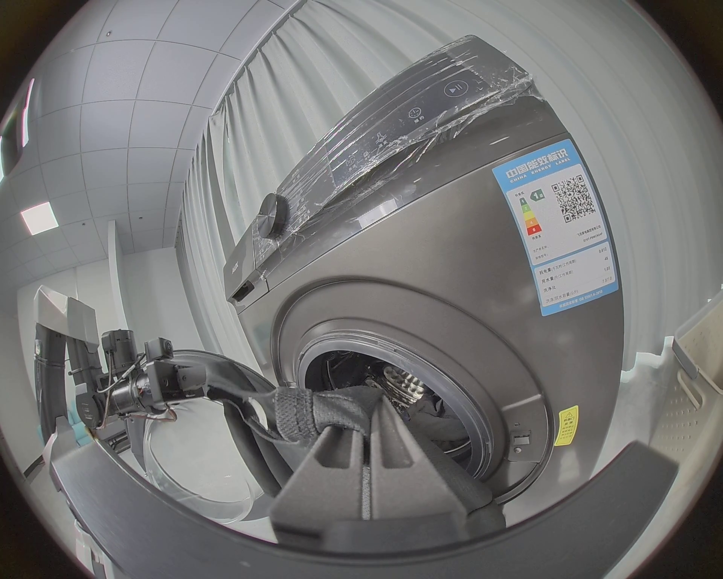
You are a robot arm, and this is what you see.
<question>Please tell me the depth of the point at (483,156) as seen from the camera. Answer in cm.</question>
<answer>10.6 centimetres</answer>
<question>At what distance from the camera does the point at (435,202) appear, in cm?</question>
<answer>13.4 centimetres</answer>
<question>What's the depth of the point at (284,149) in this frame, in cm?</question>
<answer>90.8 centimetres</answer>
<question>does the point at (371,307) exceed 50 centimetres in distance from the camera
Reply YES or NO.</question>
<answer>NO</answer>
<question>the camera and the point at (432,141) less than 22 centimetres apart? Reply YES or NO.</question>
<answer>YES</answer>
